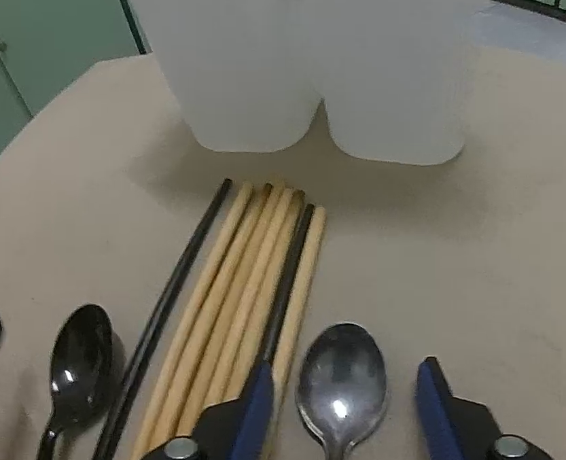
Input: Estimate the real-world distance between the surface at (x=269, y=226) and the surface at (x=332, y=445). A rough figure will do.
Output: Roughly 4 in.
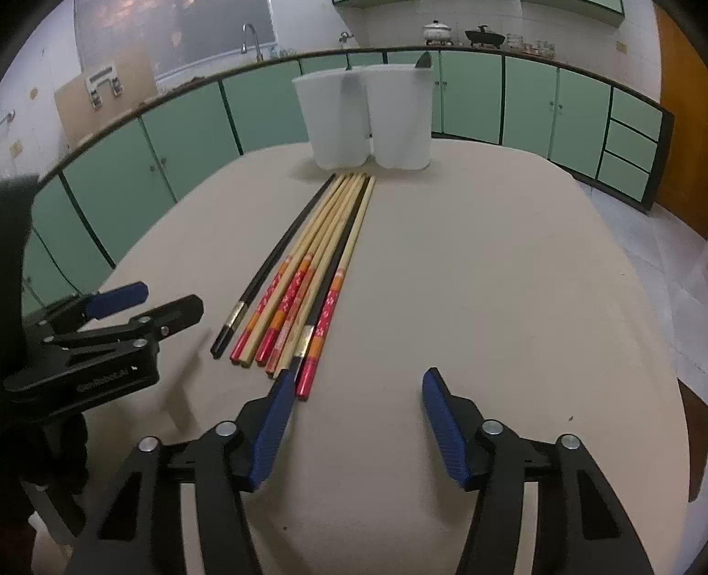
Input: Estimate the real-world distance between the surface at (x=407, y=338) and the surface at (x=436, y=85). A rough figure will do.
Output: Roughly 85 in.
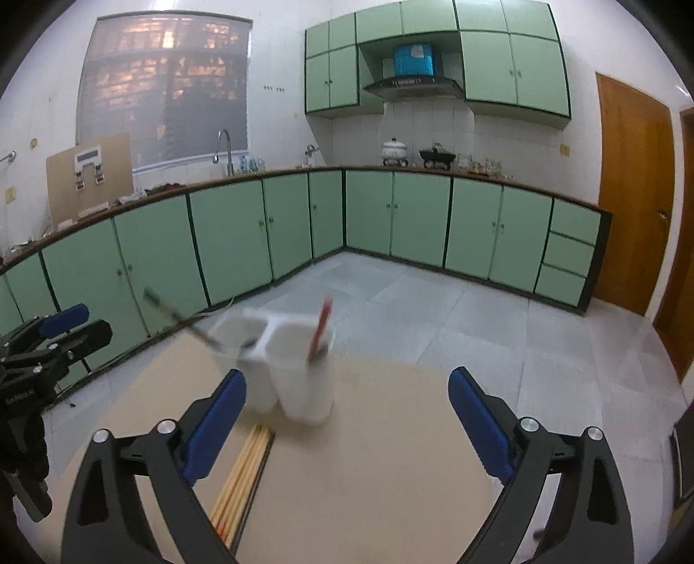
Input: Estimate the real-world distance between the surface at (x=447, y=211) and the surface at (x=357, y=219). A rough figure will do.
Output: Roughly 32 in.
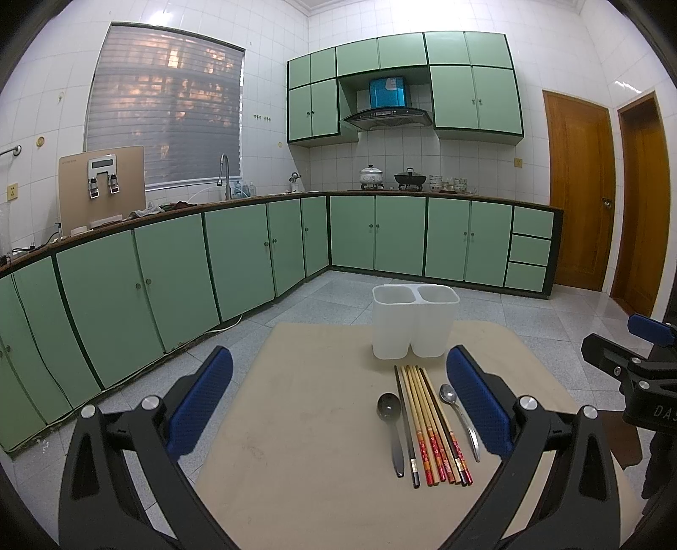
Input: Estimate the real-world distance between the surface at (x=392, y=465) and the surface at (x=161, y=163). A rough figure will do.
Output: Roughly 79 in.
